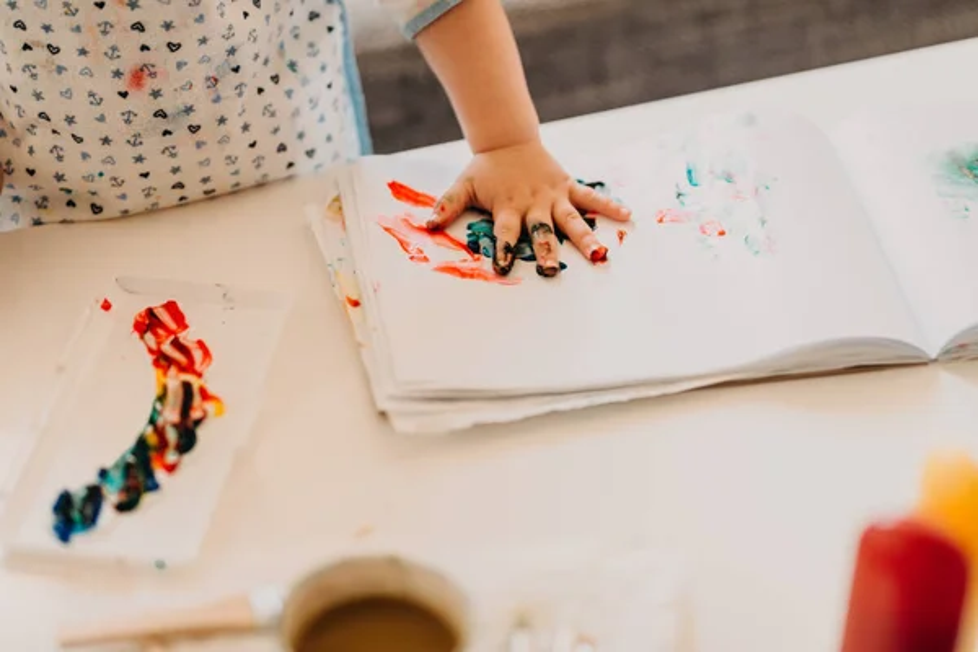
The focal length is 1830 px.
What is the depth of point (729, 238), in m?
1.021
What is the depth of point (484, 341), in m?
0.960
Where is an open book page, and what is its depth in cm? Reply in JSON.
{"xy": [665, 273], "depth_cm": 100.1}
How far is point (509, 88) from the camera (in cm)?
110.2
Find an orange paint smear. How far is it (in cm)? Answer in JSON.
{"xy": [473, 273], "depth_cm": 100.6}
